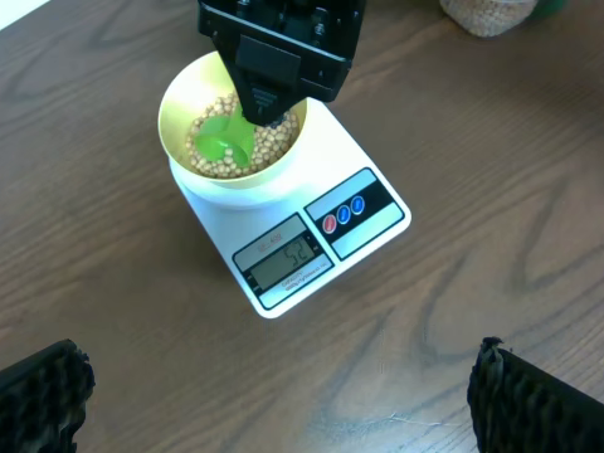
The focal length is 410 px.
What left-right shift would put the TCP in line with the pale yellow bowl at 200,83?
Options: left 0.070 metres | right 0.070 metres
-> left 0.070 metres
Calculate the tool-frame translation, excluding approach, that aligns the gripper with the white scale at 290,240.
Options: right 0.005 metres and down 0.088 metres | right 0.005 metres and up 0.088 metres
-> right 0.005 metres and down 0.088 metres
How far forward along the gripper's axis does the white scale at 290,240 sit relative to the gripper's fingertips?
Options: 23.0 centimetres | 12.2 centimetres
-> 23.0 centimetres
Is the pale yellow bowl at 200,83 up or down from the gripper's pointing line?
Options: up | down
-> up
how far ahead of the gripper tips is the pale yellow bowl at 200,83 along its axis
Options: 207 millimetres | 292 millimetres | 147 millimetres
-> 292 millimetres
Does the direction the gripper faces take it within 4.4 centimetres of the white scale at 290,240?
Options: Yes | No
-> No
